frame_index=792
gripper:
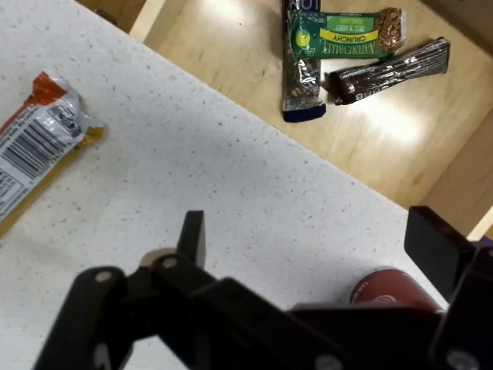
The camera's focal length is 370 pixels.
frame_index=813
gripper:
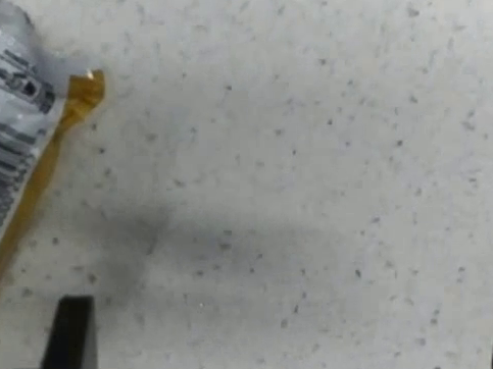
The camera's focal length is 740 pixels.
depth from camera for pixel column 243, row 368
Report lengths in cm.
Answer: approx. 23.1cm
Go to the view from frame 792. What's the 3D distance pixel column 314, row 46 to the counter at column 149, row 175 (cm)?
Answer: approx. 20.3cm
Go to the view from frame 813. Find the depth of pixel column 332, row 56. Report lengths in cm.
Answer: approx. 20.6cm
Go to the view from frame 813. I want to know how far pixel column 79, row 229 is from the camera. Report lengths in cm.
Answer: approx. 21.2cm
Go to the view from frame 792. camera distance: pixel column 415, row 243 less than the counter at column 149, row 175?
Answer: yes
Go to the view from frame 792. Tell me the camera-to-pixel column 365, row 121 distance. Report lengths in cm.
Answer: approx. 41.8cm
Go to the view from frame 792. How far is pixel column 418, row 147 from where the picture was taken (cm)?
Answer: approx. 43.2cm
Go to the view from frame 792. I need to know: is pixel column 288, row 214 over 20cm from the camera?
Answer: yes
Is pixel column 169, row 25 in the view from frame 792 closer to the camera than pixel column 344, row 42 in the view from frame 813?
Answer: no
